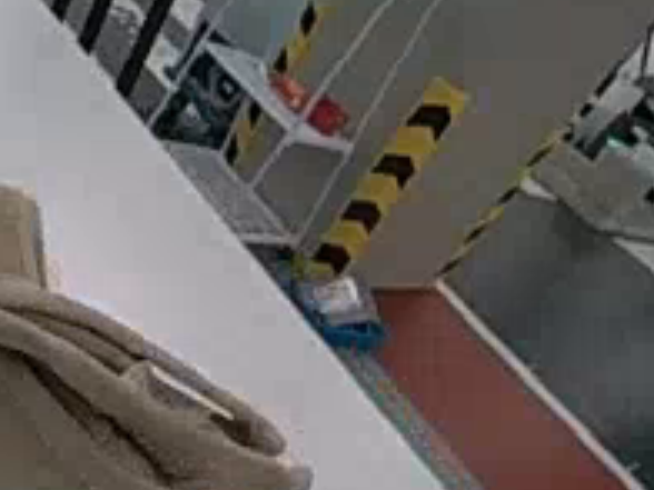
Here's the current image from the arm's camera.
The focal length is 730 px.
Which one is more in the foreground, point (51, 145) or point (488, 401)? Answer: point (51, 145)
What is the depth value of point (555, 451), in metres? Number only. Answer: 2.60
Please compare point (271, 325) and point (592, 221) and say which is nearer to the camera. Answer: point (271, 325)
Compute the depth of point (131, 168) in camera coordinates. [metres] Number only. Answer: 0.65
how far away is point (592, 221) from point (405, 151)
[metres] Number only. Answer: 4.61
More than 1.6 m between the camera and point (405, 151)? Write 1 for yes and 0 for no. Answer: 1
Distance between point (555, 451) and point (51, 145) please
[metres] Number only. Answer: 2.38
